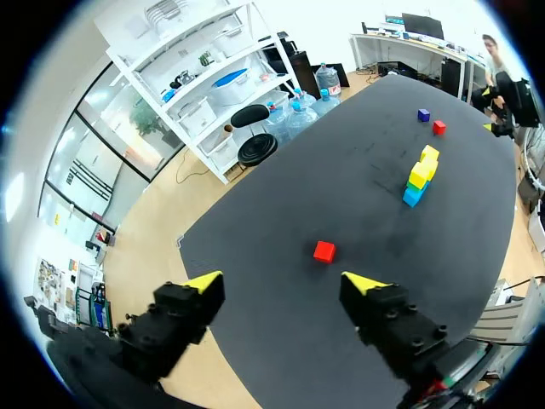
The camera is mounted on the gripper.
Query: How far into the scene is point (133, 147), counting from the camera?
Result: 215.1 cm.
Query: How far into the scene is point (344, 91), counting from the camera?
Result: 184.1 cm.
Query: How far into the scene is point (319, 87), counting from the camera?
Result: 180.7 cm.
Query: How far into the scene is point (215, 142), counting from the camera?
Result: 162.8 cm.
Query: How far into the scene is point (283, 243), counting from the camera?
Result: 37.0 cm.
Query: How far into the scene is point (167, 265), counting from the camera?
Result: 152.4 cm.
